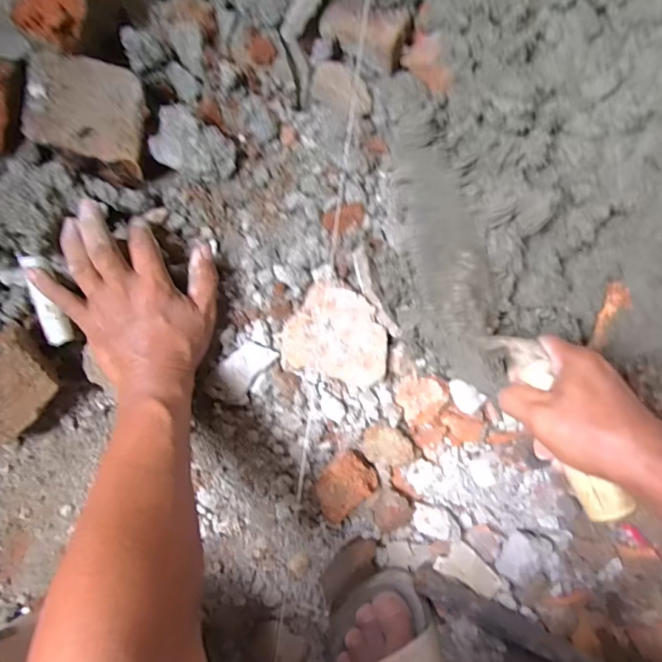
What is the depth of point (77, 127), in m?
0.345
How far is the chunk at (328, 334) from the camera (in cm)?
40.9
